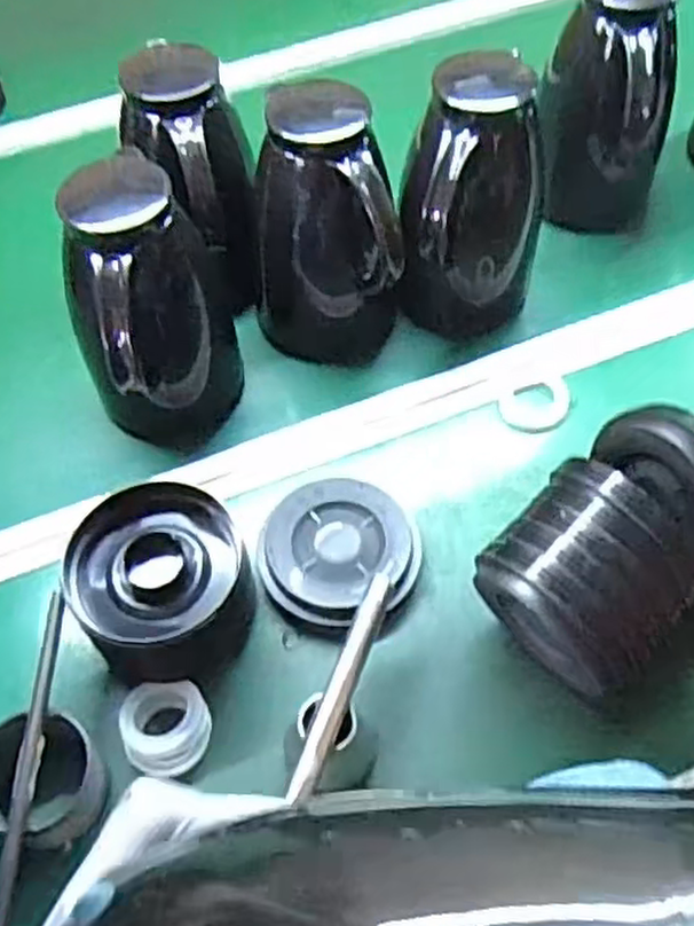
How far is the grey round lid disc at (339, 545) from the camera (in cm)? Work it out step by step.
Endpoints: (256, 553), (422, 553)
True span: about 12.6 cm
Apparent span = 422 - 256 = 166 px
Focal length: about 830 px
Distance = focal length * true span / apparent span = 830 * 12.6 / 166 = 63.0 cm
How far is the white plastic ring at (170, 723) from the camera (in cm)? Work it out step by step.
Endpoints: (164, 683), (164, 779)
True span: about 6.6 cm
Apparent span = 779 - 683 = 96 px
Distance = focal length * true span / apparent span = 830 * 6.6 / 96 = 57.1 cm
